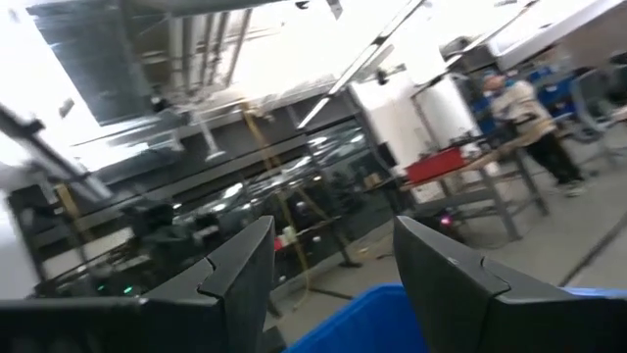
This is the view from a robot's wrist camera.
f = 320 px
Tell me the distance between point 602,279 and point 576,275.
1: 16 centimeters 2: 8 centimeters 3: 31 centimeters
-> 1
How far does point 179,40 lie from the point of view of this shot?
1: 945 centimeters 2: 290 centimeters 3: 524 centimeters 4: 1706 centimeters
-> 2
Find the real distance, not the image one, between point 266,249 and point 227,52.
1: 365 centimeters 2: 1342 centimeters 3: 700 centimeters 4: 2572 centimeters
-> 1
quick q: point 227,52 farther from cam than point 137,98?
1: Yes 2: No
-> 1
If you measured straight from point 179,40 to point 387,26 with a ruler, what would you get?
1: 429 centimeters 2: 200 centimeters
-> 2
Guess how far point 266,249 is from the lens.
1: 6 centimeters 2: 9 centimeters
-> 2
what depth is point 576,275 at
1: 78 centimeters 2: 155 centimeters 3: 217 centimeters 4: 110 centimeters
-> 3
Tell me how far into the scene point 602,279 sits, measured from the camera.
1: 773 centimeters 2: 395 centimeters 3: 1512 centimeters 4: 202 centimeters
-> 4
